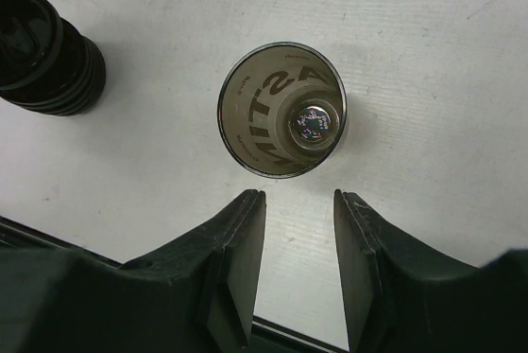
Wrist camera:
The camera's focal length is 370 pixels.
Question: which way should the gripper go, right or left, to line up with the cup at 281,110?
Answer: left

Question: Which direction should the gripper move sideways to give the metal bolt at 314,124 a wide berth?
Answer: left

